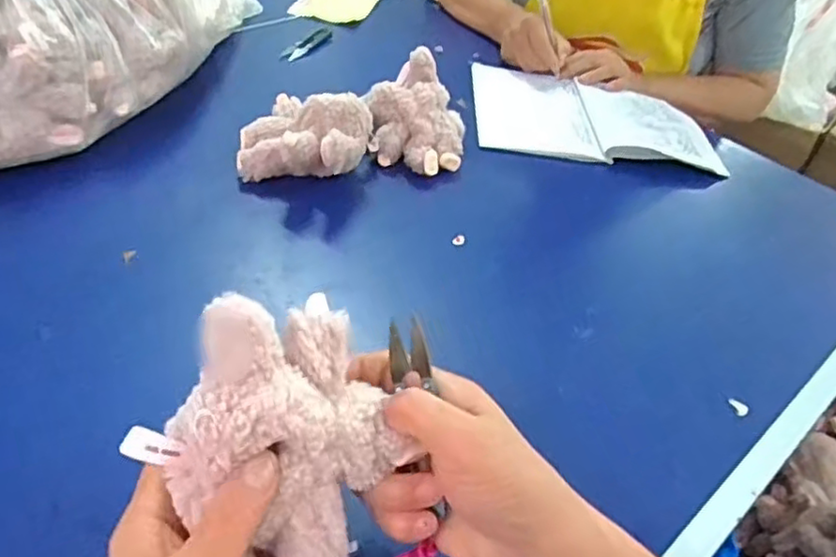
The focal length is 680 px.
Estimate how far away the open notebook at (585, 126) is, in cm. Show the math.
Edges: (474, 107), (708, 139)
Real size ≈ 27.3 cm
Apparent size = √((708 − 474)² + (139 − 107)²) = 236 px
Distance from the camera = focal length × real size / apparent size = 680 × 27.3 / 236 = 78.7 cm
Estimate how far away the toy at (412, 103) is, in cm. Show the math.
Edges: (419, 46), (420, 175)
Real size ≈ 12.8 cm
Apparent size = √((420 − 419)² + (175 − 46)²) = 129 px
Distance from the camera = focal length × real size / apparent size = 680 × 12.8 / 129 = 67.5 cm
